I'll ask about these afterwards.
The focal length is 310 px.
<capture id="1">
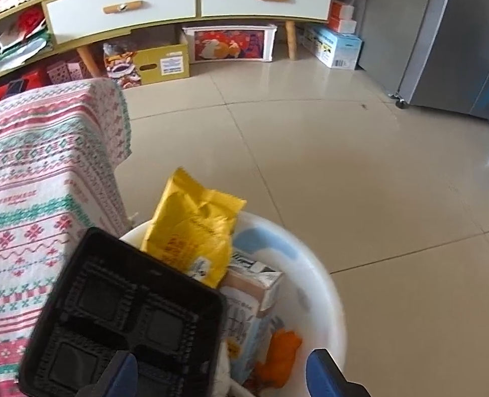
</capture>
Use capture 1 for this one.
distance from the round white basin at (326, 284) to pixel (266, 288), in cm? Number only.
4.5
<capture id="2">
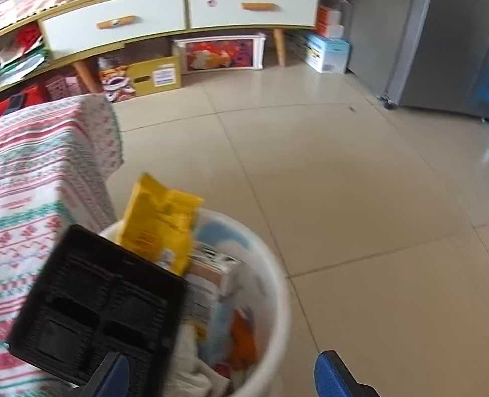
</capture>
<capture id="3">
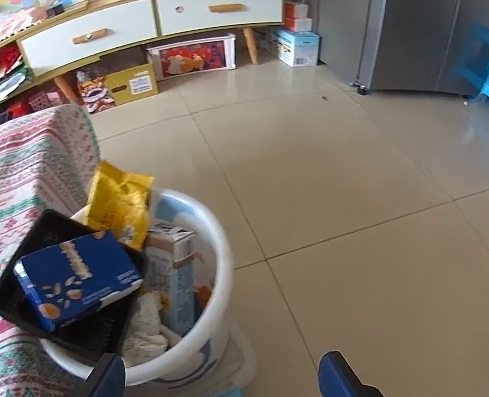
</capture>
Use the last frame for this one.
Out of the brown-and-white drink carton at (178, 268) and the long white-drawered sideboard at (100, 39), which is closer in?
brown-and-white drink carton
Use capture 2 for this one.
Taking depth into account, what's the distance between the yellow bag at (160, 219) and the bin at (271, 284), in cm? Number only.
10.5
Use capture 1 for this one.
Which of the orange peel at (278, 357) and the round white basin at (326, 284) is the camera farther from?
orange peel
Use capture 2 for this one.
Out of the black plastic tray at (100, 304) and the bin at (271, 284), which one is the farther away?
bin
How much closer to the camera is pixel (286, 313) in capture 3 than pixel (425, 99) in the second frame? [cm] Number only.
50.4
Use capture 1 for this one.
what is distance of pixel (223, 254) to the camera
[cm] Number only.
22.0
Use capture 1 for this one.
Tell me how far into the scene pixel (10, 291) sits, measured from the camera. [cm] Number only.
17.2
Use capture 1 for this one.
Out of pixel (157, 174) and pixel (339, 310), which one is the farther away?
pixel (157, 174)
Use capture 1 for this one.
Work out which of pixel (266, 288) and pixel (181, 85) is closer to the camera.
pixel (266, 288)
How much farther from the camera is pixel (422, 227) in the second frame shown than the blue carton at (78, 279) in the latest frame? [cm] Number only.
48.2
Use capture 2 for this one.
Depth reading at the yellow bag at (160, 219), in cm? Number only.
25.2
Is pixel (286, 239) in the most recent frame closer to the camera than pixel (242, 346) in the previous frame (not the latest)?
nope
